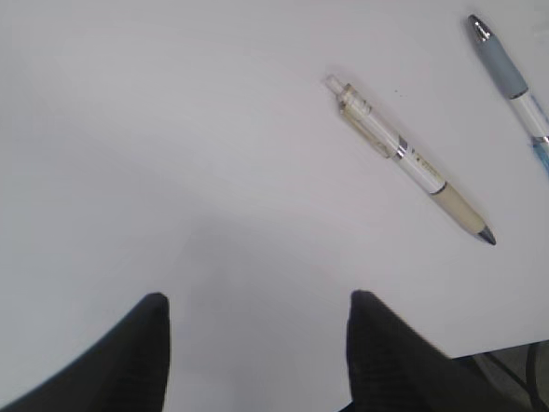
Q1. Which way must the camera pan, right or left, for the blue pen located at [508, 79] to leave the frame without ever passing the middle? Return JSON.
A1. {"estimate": "left"}

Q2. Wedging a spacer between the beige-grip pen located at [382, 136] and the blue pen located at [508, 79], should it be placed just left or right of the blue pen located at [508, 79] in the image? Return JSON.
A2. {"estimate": "left"}

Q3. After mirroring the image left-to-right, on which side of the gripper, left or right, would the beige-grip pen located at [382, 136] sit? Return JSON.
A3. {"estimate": "left"}

